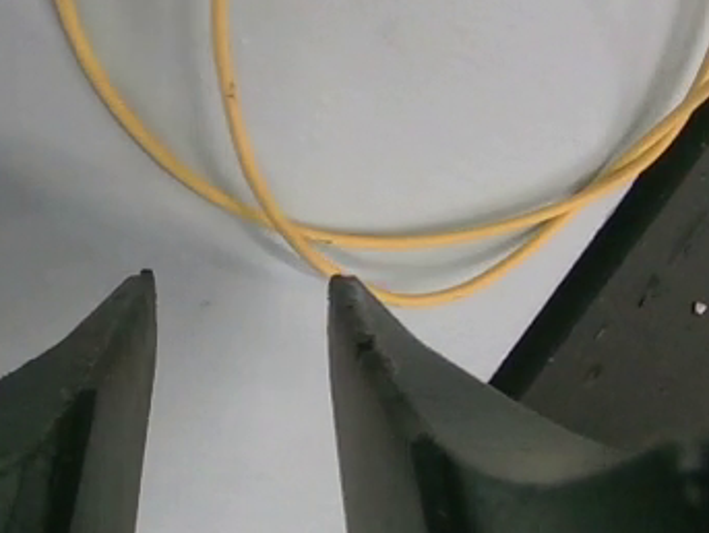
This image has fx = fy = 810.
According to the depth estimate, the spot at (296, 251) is 180 mm from the camera.
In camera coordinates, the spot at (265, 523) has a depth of 212 mm.
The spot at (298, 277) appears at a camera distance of 187 mm.
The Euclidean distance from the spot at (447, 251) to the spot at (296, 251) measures 39 mm.
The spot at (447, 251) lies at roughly 197 mm from the camera.
